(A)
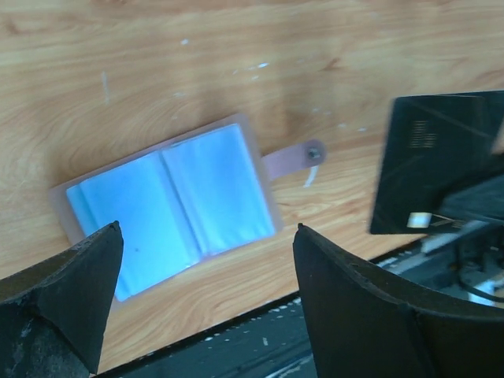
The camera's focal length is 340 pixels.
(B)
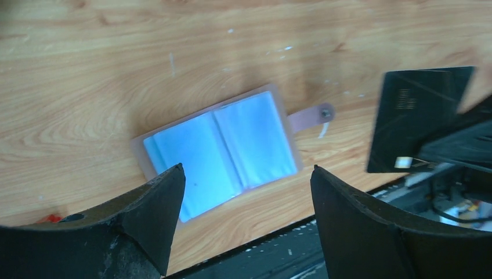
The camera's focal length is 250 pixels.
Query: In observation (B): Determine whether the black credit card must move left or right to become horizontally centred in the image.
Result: Left.
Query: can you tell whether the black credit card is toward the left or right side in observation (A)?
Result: Right.
